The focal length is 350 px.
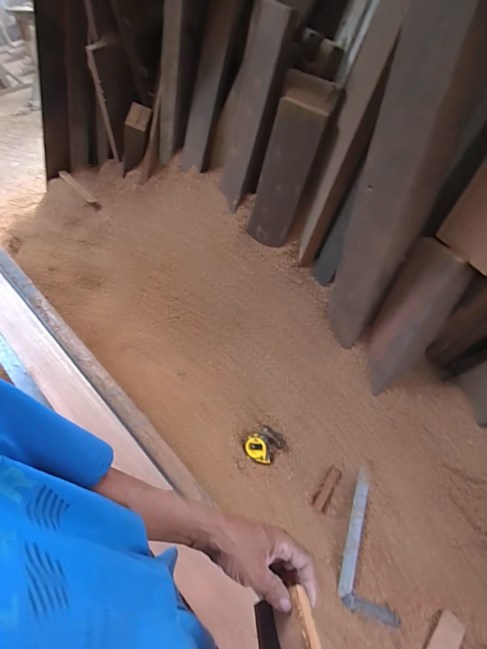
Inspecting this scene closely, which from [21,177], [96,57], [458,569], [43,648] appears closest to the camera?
[43,648]

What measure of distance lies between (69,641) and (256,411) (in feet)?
2.423

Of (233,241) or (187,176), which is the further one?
(187,176)

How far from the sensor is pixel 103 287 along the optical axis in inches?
52.70

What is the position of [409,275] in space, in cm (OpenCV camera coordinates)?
(36.3, -10.6, 75.5)

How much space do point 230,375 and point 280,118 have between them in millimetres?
699

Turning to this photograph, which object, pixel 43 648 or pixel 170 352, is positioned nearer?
pixel 43 648

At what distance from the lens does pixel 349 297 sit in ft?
2.918

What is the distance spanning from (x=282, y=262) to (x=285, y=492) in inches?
24.46

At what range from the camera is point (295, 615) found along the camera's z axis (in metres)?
0.384

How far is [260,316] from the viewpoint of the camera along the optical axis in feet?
3.314

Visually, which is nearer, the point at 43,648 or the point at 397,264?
the point at 43,648

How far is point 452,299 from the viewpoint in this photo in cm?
69.2

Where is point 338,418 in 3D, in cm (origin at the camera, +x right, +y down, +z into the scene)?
(24.2, 24.0, 88.4)

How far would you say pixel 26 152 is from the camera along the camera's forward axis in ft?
7.548

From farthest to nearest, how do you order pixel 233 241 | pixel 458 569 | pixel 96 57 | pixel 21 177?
1. pixel 21 177
2. pixel 96 57
3. pixel 233 241
4. pixel 458 569

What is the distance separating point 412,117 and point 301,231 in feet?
1.304

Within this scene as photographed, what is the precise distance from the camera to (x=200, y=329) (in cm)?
108.4

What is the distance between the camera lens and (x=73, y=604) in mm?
242

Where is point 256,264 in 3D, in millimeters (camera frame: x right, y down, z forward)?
(38, -178, 1027)

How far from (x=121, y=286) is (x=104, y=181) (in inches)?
21.17

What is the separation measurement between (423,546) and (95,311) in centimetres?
123.3

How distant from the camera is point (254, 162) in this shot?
1011mm
